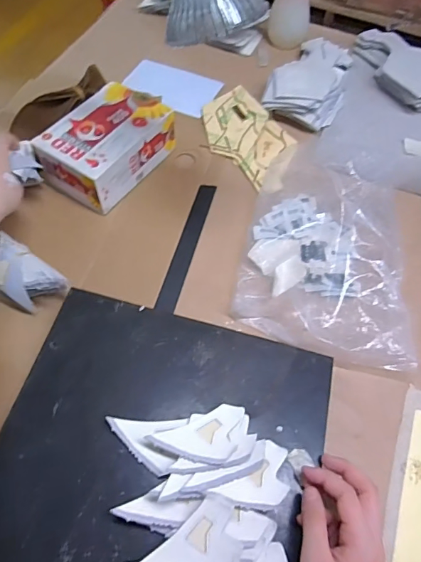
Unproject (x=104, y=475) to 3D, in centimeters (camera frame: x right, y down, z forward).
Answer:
(-9.5, 17.4, 39.0)

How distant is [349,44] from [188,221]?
0.486m

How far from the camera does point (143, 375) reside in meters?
0.440

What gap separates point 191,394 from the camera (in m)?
0.430

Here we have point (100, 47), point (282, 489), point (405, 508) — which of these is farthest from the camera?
point (100, 47)

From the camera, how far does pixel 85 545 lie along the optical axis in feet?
1.189

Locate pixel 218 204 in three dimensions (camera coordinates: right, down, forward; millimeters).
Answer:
(11, -103, 585)

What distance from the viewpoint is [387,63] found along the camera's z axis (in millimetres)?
710

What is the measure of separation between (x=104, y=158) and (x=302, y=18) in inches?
17.87

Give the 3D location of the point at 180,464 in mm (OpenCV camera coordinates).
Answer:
(-26, 160, 380)

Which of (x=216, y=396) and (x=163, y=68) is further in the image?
(x=163, y=68)

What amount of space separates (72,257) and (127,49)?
0.404 meters

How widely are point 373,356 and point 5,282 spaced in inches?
15.80

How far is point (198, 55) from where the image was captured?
756 mm

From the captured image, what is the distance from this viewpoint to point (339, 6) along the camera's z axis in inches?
78.26

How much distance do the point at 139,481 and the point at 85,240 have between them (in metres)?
0.310

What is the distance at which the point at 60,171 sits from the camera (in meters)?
0.549

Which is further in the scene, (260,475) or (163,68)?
(163,68)

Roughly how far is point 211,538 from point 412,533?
18.9cm

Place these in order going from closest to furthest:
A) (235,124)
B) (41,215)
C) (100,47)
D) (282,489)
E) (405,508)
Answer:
(282,489), (405,508), (41,215), (235,124), (100,47)

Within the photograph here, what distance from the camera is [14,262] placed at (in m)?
0.469

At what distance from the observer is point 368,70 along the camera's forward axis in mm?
740

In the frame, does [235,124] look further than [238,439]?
Yes
